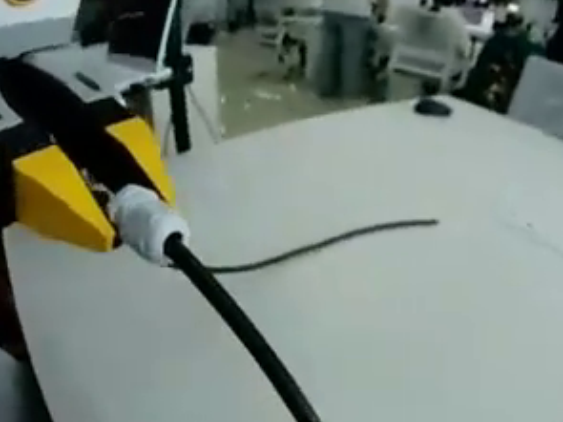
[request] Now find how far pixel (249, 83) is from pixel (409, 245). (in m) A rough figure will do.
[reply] ~4.05 meters
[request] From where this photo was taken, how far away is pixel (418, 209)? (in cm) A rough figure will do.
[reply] ~53 centimeters
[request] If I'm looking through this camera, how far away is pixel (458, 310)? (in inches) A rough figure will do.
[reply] ~14 inches
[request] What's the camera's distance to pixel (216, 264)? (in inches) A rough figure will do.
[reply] ~17 inches
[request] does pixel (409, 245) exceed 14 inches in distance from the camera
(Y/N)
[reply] Y
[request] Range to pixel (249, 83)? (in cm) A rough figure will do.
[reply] ~421 centimeters
